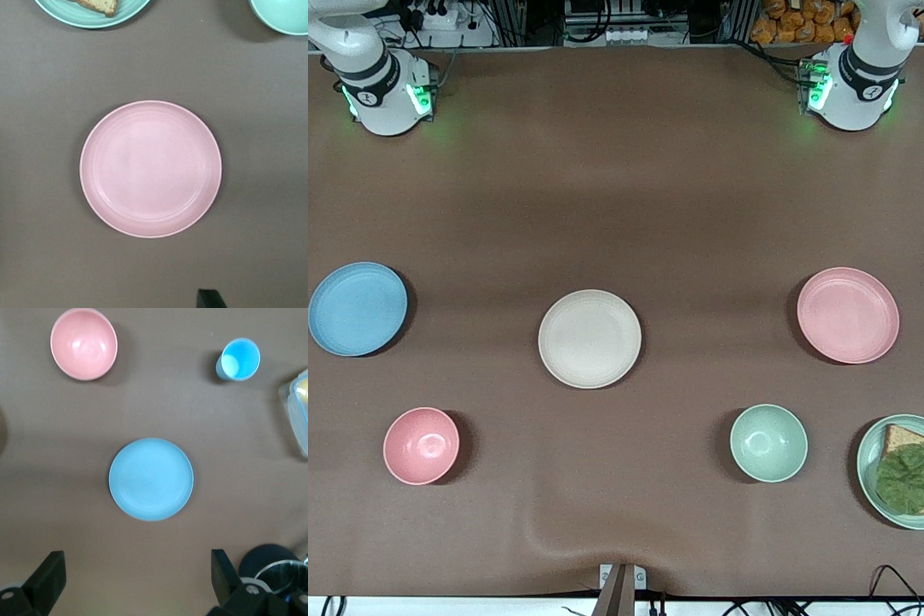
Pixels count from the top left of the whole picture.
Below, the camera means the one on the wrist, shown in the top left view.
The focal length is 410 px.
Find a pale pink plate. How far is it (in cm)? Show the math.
Location: (151, 169)
Edges: (79, 169), (221, 169)
Size in pixels = 221 - 79 = 142 px
True size ≈ 20.4 cm
Distance from the camera = focal length * true size / size in pixels = 410 * 20.4 / 142 = 58.9 cm
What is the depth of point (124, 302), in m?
0.639
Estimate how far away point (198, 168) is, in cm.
59.3
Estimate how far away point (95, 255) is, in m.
0.628
